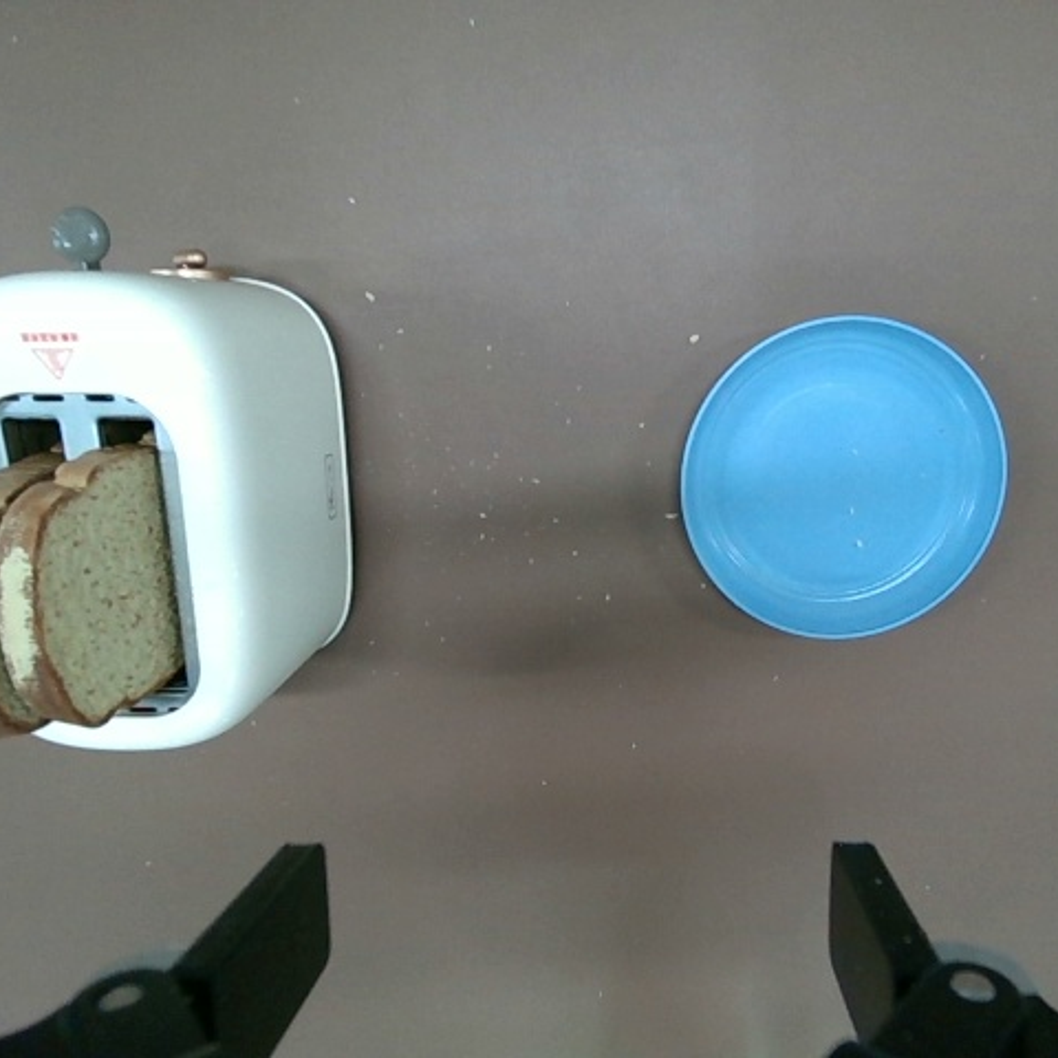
> I'd like the distance from the camera to the bread slice at (82,571). Tell me briefly.
Looks like 13.3in.
> Would a 10in slot accommodate the blue plate widthwise? Reply YES or NO.
YES.
> Tell me the distance from the camera to the blue plate. Tell me briefly.
The camera is 20.9in from the blue plate.
